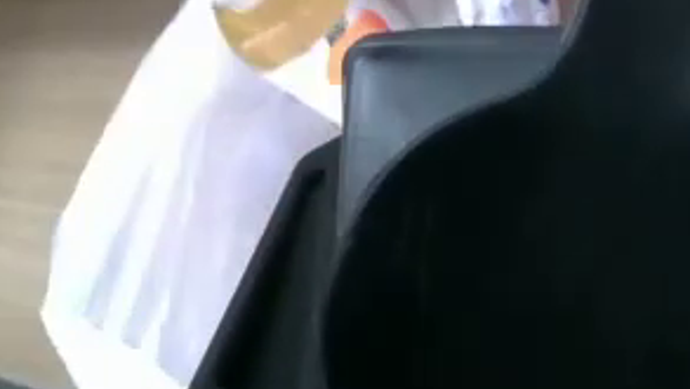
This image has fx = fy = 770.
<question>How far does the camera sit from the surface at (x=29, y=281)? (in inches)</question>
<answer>24.1</answer>
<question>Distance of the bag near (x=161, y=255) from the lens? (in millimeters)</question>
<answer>473</answer>
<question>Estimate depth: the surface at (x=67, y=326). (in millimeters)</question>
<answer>395</answer>
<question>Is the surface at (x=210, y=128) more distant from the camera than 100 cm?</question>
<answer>No.</answer>
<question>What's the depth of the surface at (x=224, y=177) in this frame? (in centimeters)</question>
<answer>51.0</answer>
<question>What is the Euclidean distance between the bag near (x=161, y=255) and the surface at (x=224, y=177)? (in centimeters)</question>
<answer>6.9</answer>
